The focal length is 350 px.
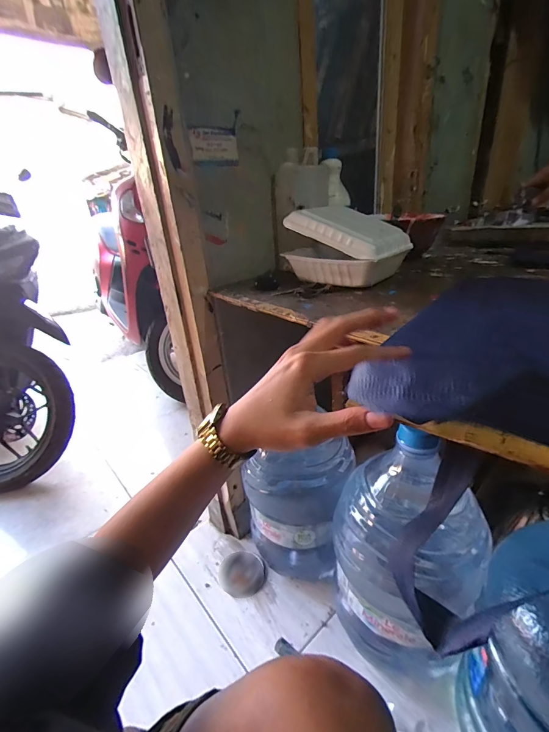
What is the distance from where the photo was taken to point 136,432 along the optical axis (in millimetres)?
1378

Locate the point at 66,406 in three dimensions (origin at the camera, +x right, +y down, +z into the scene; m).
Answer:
(-0.672, 0.131, 1.129)

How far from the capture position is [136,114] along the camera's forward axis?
0.545 meters

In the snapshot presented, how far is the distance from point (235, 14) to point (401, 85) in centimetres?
61.6

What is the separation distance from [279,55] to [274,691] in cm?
84.6

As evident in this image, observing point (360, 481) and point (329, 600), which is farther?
point (329, 600)

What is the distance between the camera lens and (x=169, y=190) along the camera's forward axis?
0.559 m

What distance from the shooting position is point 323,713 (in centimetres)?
21.9

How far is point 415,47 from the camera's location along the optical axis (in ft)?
2.950

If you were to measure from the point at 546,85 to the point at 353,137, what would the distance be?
764mm

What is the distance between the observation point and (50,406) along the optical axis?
1204 mm

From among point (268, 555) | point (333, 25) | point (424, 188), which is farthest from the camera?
point (333, 25)

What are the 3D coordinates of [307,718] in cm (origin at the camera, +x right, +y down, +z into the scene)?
(2.0, 21.8, 21.6)

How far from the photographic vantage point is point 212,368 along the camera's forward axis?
0.713 meters

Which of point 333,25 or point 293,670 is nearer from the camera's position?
point 293,670

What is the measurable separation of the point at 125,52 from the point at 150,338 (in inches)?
45.21

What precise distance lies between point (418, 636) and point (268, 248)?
70.8 centimetres

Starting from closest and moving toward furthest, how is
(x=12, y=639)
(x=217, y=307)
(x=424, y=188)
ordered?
1. (x=12, y=639)
2. (x=217, y=307)
3. (x=424, y=188)

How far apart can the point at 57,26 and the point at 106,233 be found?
100.1 cm

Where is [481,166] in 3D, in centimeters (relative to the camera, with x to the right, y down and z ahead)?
(86.2, -82.9, 145.1)

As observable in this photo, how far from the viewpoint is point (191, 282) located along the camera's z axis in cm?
61.7

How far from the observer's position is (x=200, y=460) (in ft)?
1.034
